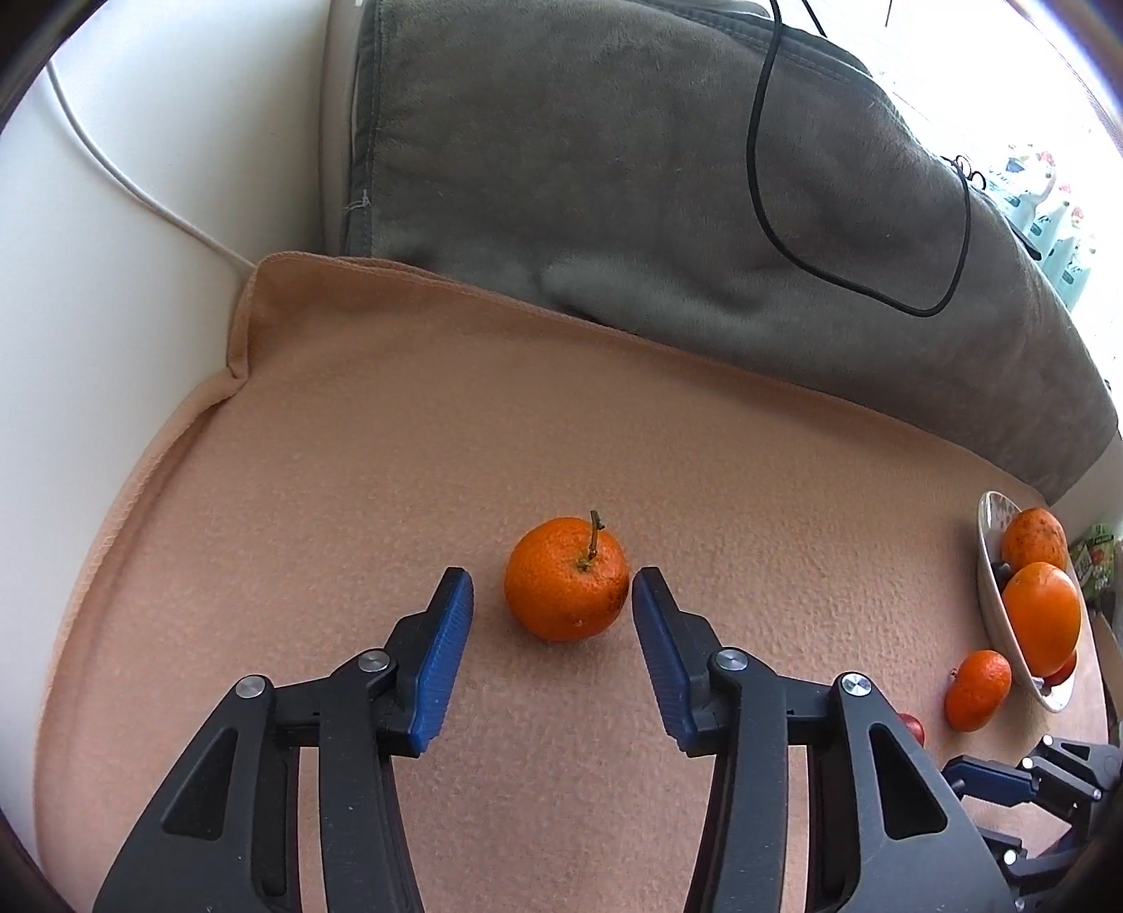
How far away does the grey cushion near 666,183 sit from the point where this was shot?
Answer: 16.5 cm.
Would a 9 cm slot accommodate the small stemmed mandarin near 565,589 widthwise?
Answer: Yep.
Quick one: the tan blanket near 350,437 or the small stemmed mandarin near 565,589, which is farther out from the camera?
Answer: The tan blanket.
